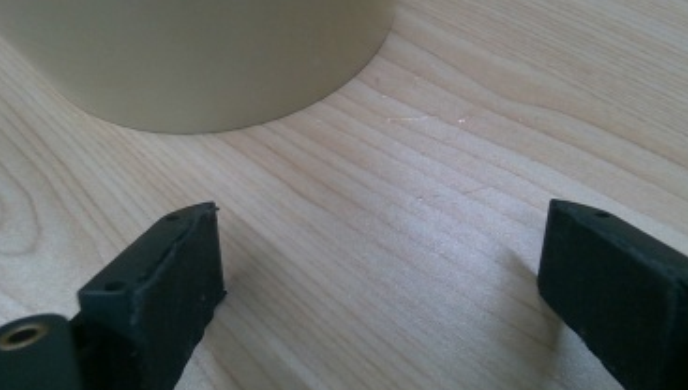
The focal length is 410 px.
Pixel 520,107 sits 129 millimetres from the camera.
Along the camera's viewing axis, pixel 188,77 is 103 millimetres out.
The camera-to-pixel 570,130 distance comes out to 125 millimetres.
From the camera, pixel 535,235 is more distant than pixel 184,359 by 38 millimetres.
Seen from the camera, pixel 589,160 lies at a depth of 119 millimetres.
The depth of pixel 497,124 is 126 millimetres.
